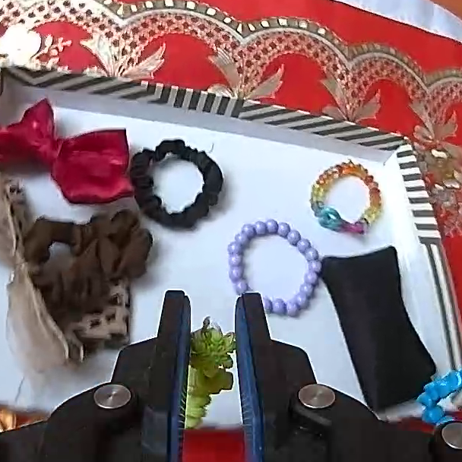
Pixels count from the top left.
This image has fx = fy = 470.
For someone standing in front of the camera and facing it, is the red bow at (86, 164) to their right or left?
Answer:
Right.
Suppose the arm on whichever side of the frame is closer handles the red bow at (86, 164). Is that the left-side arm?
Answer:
Yes.
